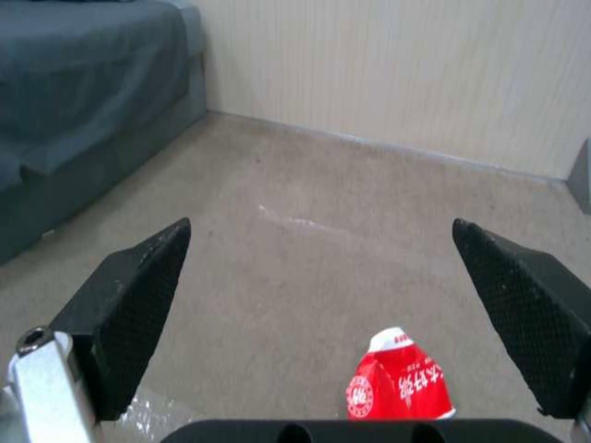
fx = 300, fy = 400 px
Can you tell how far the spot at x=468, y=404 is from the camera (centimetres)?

44.6 centimetres

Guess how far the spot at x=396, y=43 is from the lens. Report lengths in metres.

0.905 metres

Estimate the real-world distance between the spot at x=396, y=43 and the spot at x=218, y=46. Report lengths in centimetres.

60.8 centimetres

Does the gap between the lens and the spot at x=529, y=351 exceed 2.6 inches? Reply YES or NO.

YES

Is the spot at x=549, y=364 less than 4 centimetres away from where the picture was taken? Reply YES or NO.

NO

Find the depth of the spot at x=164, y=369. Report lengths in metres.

0.462 metres

